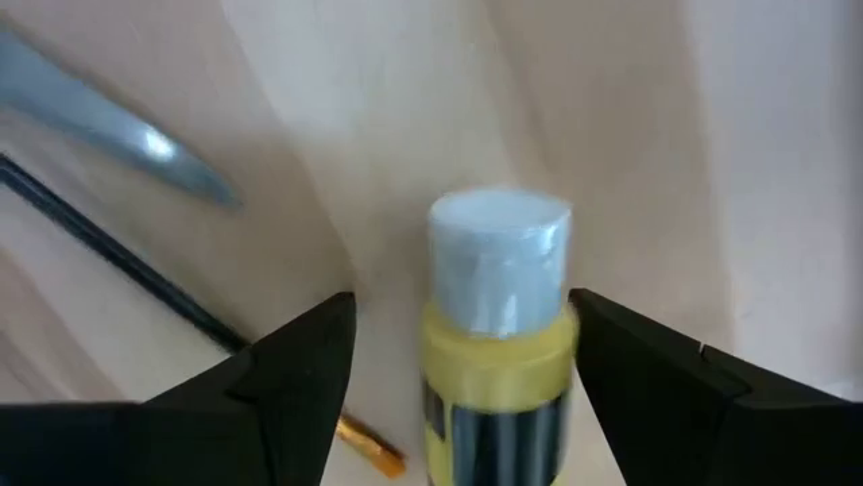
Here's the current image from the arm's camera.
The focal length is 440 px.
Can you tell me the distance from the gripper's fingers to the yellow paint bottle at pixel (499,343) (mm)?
19 mm.
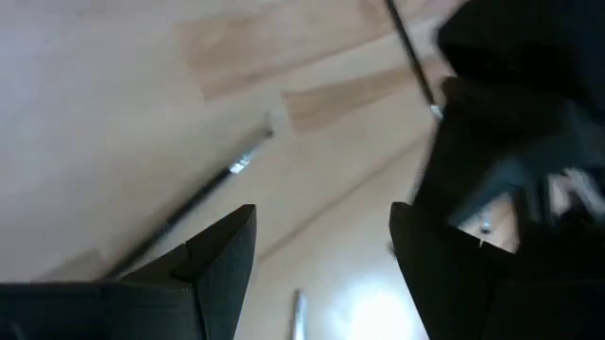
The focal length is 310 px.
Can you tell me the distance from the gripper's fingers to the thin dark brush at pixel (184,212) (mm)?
94 mm.
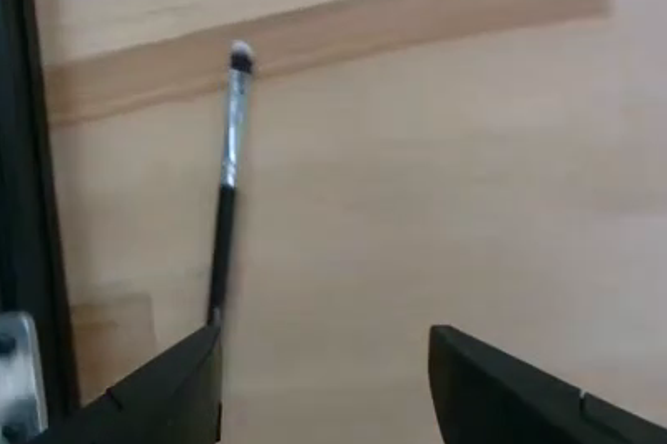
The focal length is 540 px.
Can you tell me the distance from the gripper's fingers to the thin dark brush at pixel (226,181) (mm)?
110 mm.
